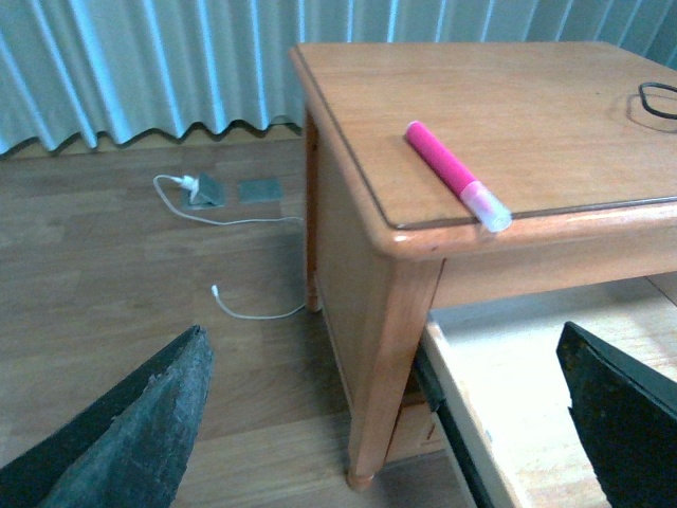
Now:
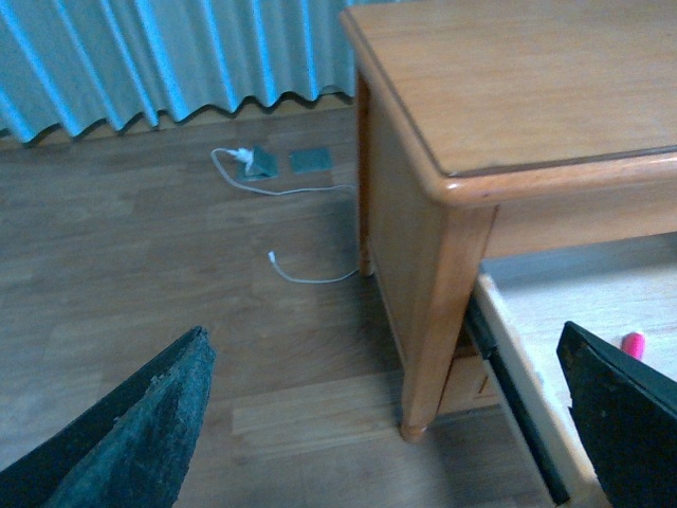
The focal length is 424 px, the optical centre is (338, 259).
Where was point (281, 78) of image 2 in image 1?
[231, 106]
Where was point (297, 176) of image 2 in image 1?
[245, 206]
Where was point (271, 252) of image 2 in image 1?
[214, 286]
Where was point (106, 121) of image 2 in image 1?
[37, 140]
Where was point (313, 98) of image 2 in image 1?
[263, 128]
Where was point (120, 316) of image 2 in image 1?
[40, 357]
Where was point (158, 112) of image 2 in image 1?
[97, 134]
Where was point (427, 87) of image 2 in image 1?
[375, 131]
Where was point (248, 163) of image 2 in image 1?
[193, 191]
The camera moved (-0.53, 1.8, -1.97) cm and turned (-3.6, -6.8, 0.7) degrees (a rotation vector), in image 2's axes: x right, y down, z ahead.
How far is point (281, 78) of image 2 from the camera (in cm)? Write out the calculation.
In image 1: (231, 106)
Lens distortion: small
Without the rotation = (231, 106) rotated by (3.6, 6.8, -0.7) degrees = (279, 80)
Shift in x = 279 - 281 = -2 px, too small to triangulate
Depth ≈ 145.7 cm
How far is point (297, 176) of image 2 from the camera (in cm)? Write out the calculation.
In image 1: (245, 206)
Lens distortion: small
Without the rotation = (245, 206) rotated by (3.6, 6.8, -0.7) degrees = (295, 181)
Shift in y = 181 - 176 = 5 px, too small to triangulate
Depth ≈ 120.8 cm
